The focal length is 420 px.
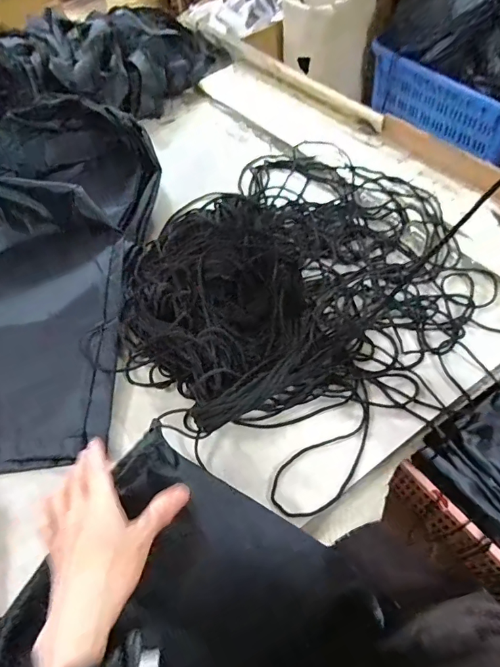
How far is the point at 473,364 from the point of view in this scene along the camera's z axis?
1.559ft

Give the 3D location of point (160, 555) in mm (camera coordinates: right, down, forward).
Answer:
(-80, 199, 347)

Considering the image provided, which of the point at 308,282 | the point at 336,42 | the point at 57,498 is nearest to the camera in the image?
the point at 57,498

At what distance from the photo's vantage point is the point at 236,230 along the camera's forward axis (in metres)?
0.511

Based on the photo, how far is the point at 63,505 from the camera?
33.4 centimetres

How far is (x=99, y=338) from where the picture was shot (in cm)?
51.5

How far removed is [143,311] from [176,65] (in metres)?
0.577

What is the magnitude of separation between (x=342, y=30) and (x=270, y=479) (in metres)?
1.683

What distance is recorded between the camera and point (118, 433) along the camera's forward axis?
0.453m

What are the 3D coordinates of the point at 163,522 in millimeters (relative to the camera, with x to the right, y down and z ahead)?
(-71, 155, 321)

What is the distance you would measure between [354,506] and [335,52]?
166.3cm

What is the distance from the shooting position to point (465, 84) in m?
1.409

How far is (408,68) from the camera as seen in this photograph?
1.528 metres

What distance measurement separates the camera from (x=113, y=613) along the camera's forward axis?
0.267m

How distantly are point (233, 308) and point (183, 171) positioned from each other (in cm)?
36.8

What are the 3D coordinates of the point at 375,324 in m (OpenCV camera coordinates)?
(0.150, -0.008, 0.514)

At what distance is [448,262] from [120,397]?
0.443m

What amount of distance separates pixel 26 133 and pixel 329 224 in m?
0.506

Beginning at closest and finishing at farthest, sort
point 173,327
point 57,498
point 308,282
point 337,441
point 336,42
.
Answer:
point 57,498, point 337,441, point 173,327, point 308,282, point 336,42

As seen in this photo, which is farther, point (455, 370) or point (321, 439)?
point (455, 370)

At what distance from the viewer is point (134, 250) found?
1.952 ft

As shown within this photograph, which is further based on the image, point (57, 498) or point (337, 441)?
point (337, 441)

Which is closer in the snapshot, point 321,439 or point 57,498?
point 57,498
